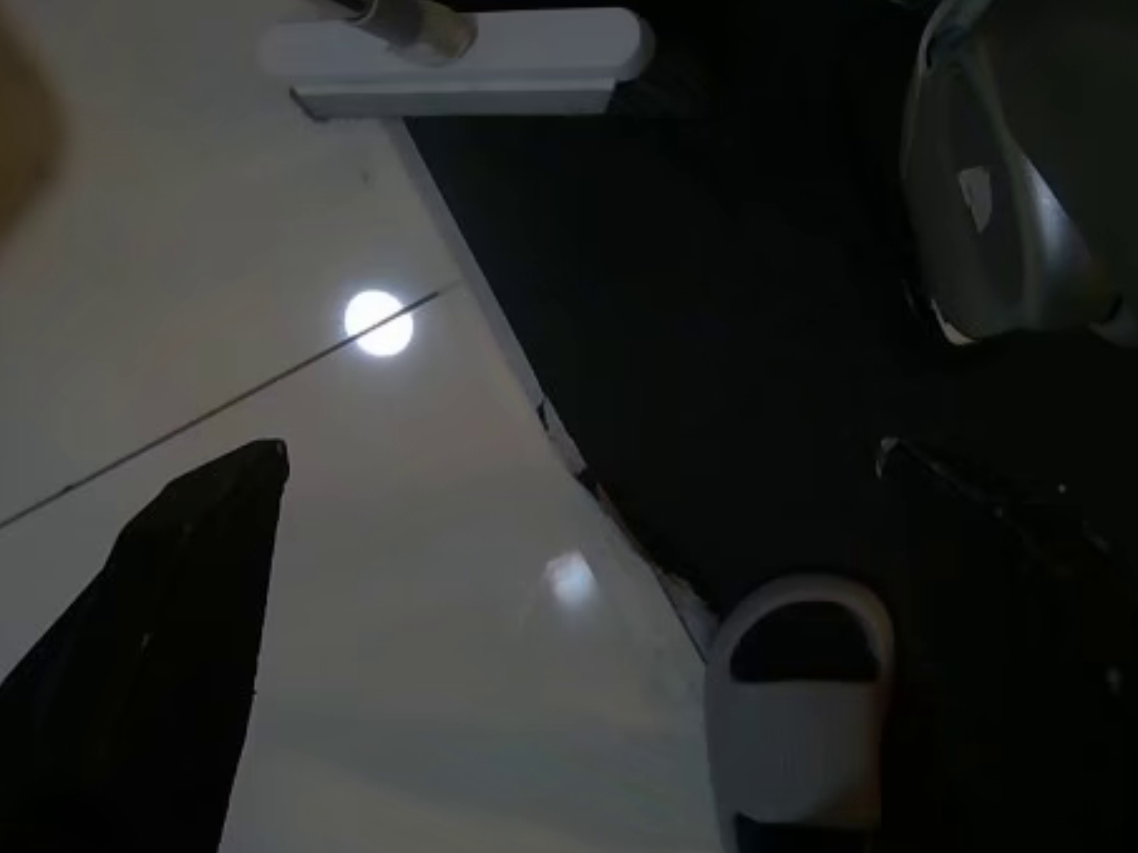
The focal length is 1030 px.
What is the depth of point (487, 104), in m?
0.51
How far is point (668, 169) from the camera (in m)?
0.57
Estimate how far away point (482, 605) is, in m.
0.67
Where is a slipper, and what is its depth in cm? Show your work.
Pixel: (801, 657)
Endpoints: (799, 577), (799, 824)
Size in the image = 824 - 577 = 247 px
Real size ≈ 13.5 cm
Depth = focal length × real size / size in the image = 1030 × 13.5 / 247 = 56.3 cm
